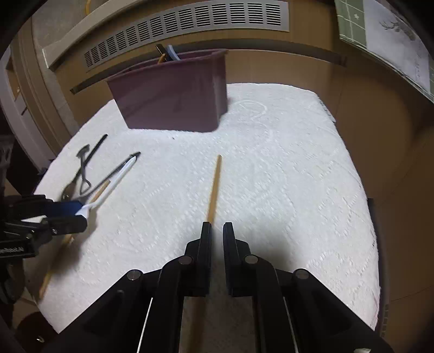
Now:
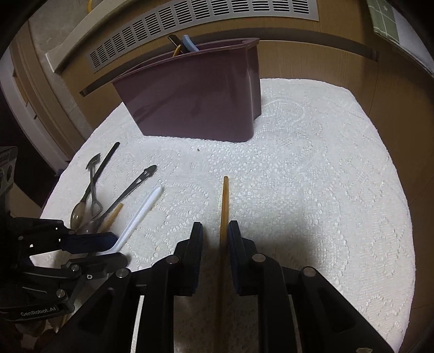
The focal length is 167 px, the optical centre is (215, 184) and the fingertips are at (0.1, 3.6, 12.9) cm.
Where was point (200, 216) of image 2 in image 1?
[171, 184]
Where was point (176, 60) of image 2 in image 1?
[160, 66]
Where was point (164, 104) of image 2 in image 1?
[148, 102]
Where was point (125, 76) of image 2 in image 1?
[116, 77]
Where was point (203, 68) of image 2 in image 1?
[182, 73]
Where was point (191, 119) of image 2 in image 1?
[170, 115]
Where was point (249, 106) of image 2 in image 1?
[215, 105]
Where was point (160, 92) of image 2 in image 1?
[146, 92]
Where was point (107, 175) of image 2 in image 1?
[95, 160]
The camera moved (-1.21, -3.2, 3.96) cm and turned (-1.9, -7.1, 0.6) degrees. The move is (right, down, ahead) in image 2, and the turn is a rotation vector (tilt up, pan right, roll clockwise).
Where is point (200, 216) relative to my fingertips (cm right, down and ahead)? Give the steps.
Same point in image 1: (171, 184)
Lens distortion: small
Without the rotation = (171, 184) rotated by (1.9, 7.1, -0.6) degrees = (192, 179)
Parallax in y = 179 − 216 = -37 px
Pixels from centre = 179 − 184 = -5 px
Depth = (focal length × move down − pixels from centre × move ahead) ÷ parallax = (167 × (-3.2) − (-5) × 3.96) ÷ (-37) = (-534.4 − (-19.8)) ÷ (-37) = -514.6 ÷ (-37) = 13.9 cm
Right of the camera = (x − centre x) × depth ÷ focal length = (200 − 215) × 13.9 ÷ 167 = -1.2 cm
Down from the camera = (y − centre y) × depth ÷ focal length = (216 − 184) × 13.9 ÷ 167 = 2.7 cm
From the fingertips = (right, down, depth) − fingertips = (-1.2, 2.7, 13.9) − (0.1, 3.6, 12.9) = (-1.3, -0.9, 1.0) cm
Between the fingers? maybe
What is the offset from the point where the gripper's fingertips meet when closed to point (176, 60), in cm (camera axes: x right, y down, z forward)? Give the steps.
Same point in image 1: (160, 66)
Lens distortion: too large to triangulate
Depth ≈ 11.7 cm
Right of the camera ≈ -3.6 cm
Down from the camera ≈ -11.2 cm
From the fingertips = (right, down, depth) − fingertips = (-3.6, -11.2, 11.7) − (0.1, 3.6, 12.9) = (-3.7, -14.8, -1.2) cm
Between the fingers? no
